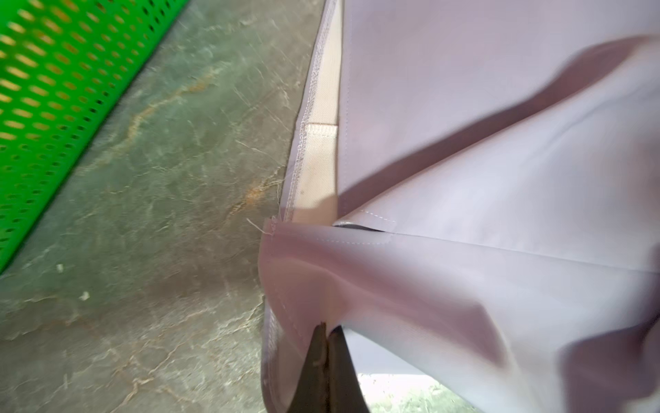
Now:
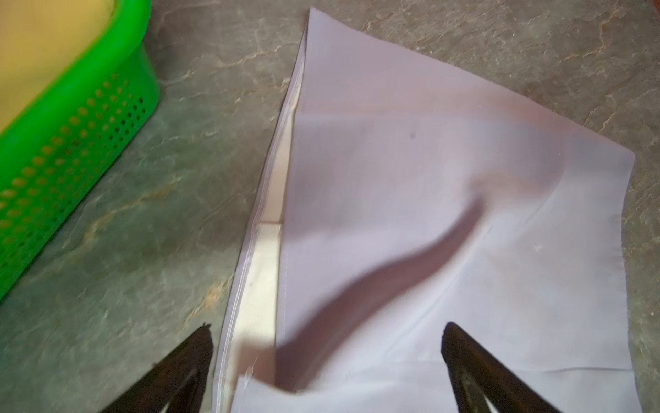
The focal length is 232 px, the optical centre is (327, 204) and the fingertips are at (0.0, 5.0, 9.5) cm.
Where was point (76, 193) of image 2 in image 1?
[118, 77]
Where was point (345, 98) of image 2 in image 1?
out of view
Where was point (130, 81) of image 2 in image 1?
out of view
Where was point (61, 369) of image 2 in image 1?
[114, 255]
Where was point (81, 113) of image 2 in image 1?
out of view
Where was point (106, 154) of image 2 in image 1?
[142, 34]
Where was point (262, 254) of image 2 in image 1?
[314, 159]
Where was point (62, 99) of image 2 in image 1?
out of view
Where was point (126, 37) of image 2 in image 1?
out of view
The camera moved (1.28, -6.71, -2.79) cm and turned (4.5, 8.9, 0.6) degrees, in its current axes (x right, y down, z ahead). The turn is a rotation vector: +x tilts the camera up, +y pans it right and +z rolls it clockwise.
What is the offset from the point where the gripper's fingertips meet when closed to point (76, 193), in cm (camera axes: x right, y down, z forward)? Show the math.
In image 1: (118, 77)
Lens distortion: small
With the camera's turn undone = (118, 77) rotated by (-4.5, -8.9, -0.6) degrees = (52, 83)
Shift in y = 83 - 193 = -110 px
Pixels from centre = 83 - 204 = -121 px
Depth = (focal length · move down - pixels from centre · move ahead) / shift = (232 · (-6.71) - (-121) · (-2.79)) / (-110) = (-1556.72 - 337.59) / (-110) = -1894.31 / (-110) = 17.2 cm
Right of the camera = (x - centre x) · depth / focal length = (76 - 327) · 17.2 / 232 = -18.6 cm
Down from the camera = (y - centre y) · depth / focal length = (193 - 204) · 17.2 / 232 = -0.8 cm
From the fingertips = (right, down, depth) - fingertips = (-18.6, -0.8, 17.2) - (0.0, 5.0, 9.5) = (-18.6, -5.8, 7.7) cm
Between the fingers? no
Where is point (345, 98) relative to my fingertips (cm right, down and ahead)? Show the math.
In image 1: out of view, so can't triangulate
Depth by eye ≈ 25.4 cm
Right of the camera ≈ 1.9 cm
Down from the camera ≈ -10.9 cm
From the fingertips = (right, down, depth) - fingertips = (1.9, -10.9, 25.4) - (0.0, 5.0, 9.5) = (1.9, -15.9, 15.9) cm
Between the fingers? no
